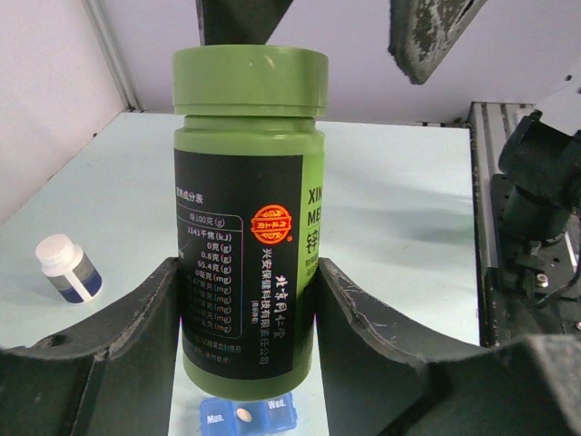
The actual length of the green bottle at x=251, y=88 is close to 4.3 inches.
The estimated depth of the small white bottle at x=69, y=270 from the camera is 18.0 inches.
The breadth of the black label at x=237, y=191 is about 1.5 inches.
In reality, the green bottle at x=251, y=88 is 1.8 inches wide.
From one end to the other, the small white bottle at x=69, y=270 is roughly 3.7 inches.
